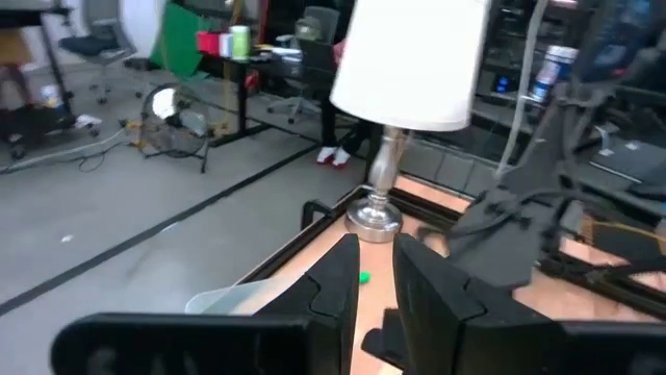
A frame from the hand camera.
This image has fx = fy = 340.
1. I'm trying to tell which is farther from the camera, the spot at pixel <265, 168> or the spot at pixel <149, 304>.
The spot at pixel <265, 168>.
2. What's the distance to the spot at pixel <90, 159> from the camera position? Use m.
Roughly 2.52 meters.
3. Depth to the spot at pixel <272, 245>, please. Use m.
Roughly 1.96 meters.
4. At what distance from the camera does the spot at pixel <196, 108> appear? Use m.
Roughly 2.61 meters.
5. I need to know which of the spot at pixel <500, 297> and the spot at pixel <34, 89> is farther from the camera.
The spot at pixel <34, 89>.
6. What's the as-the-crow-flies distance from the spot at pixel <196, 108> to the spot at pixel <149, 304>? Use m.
Roughly 1.60 meters.
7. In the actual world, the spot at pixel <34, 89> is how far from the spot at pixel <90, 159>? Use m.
Roughly 1.00 meters.
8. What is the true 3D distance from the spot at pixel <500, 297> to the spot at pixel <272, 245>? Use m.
Roughly 1.96 meters.
